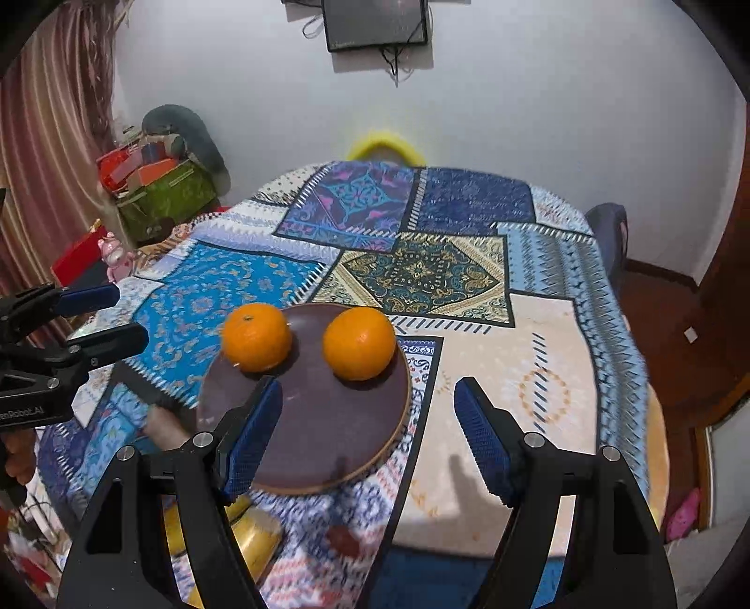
Width of the small orange at (360, 339) please. Use centimetres. Roughly is fine.
Answer: Around 6 centimeters, I'd say.
How far is the dark brown round plate from me, looking through this camera? Use centimetres. Roughly is fine.
Answer: Estimated at 22 centimeters.
Please tell me the depth of the small orange at (360, 339) as seen from the camera. Use centimetres. Roughly is fine.
Answer: The camera is 23 centimeters from the small orange at (360, 339).
